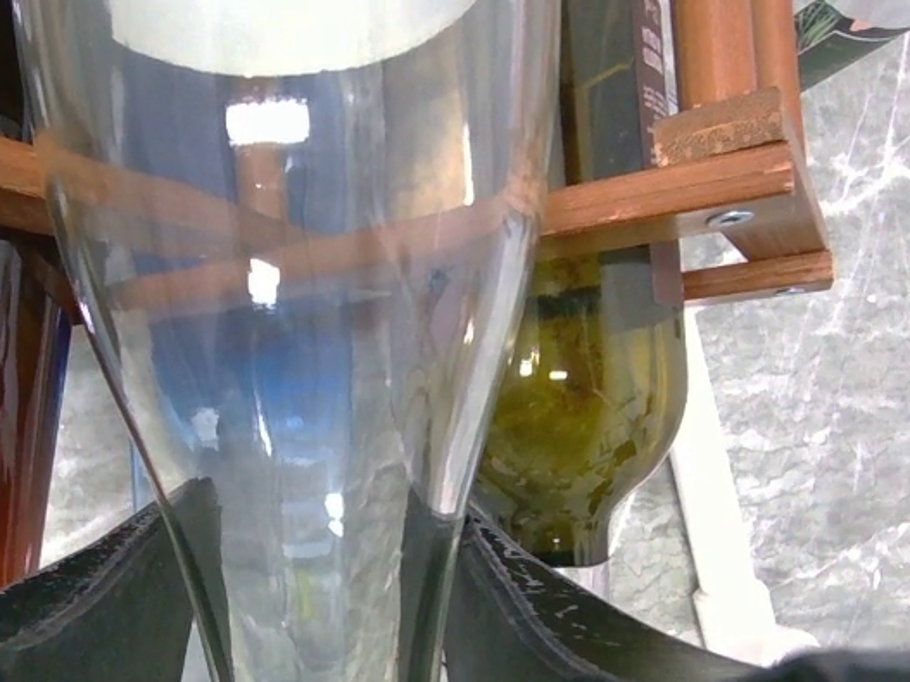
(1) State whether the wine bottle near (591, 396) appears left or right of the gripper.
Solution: Right
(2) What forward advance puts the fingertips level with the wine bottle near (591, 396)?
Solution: Approx. 4.1 cm
